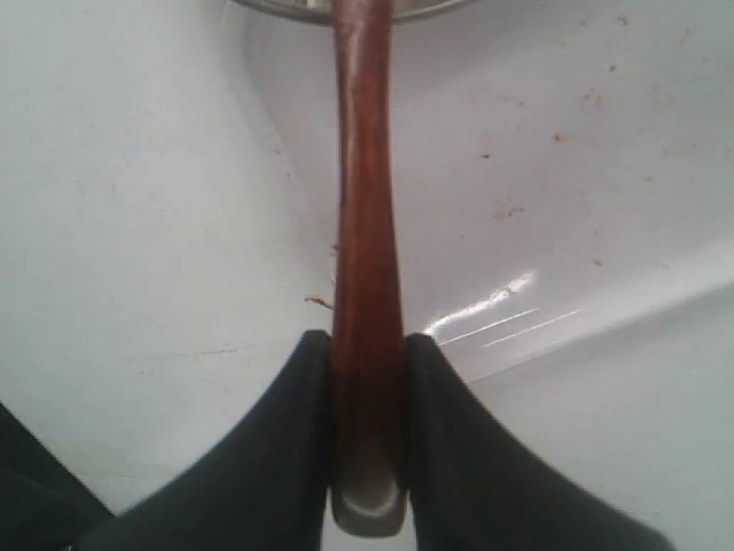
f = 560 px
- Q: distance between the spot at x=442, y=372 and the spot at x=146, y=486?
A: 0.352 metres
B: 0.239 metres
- B: 0.239 metres
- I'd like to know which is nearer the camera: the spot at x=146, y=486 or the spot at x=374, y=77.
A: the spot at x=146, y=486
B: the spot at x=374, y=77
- B: the spot at x=374, y=77
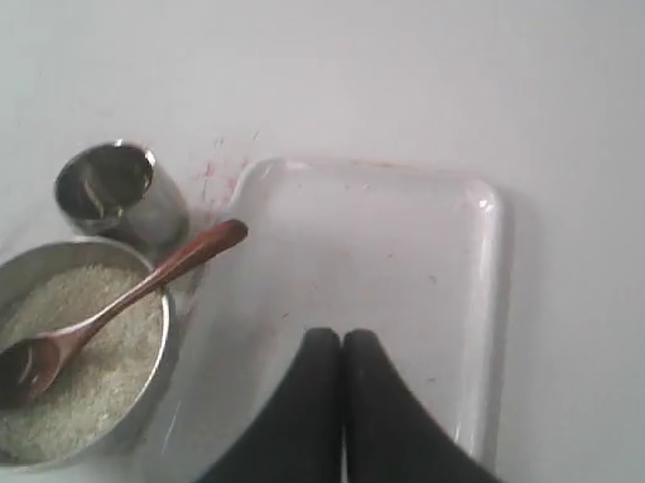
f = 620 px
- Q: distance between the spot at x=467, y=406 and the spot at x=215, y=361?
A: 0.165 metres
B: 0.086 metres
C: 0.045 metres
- A: 0.165 metres
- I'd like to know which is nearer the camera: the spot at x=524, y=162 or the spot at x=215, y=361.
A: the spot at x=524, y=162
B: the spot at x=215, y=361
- B: the spot at x=215, y=361
